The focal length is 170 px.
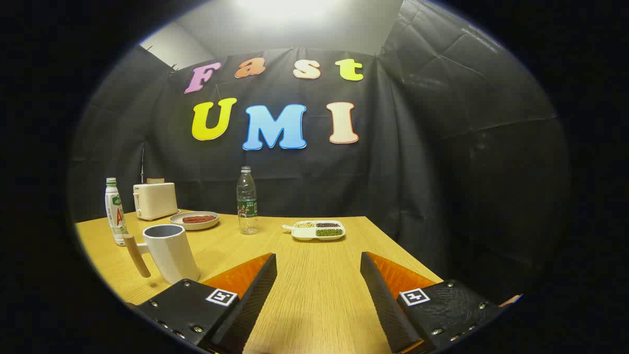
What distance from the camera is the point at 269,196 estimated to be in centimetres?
85.8

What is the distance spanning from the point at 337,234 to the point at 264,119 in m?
0.787

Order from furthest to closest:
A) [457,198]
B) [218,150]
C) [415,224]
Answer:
[218,150], [415,224], [457,198]

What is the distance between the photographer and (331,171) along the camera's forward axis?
34.32 inches

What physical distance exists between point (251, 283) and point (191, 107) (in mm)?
1291

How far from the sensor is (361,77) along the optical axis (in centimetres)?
89.3

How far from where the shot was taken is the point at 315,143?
881 millimetres

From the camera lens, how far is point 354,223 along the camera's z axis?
0.575 meters

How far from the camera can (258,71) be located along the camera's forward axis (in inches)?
35.76

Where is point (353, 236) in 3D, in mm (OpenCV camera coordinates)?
(109, 192, 451)

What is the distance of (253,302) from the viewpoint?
0.071 metres

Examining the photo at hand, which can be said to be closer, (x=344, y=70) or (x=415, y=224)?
(x=415, y=224)

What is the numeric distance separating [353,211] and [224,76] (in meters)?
1.345

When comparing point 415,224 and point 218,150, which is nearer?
point 415,224

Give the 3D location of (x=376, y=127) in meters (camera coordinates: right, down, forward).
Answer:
(0.330, -0.311, 0.857)

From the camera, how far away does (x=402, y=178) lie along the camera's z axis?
761 mm

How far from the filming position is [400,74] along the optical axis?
2.499ft

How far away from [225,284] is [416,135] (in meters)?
0.893

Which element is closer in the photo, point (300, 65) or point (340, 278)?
point (340, 278)

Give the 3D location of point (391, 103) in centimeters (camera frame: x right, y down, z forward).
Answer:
(42.3, -48.1, 82.3)

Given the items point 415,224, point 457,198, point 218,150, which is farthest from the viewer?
point 218,150

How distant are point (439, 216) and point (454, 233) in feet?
0.372

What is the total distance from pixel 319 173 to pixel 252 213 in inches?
18.10
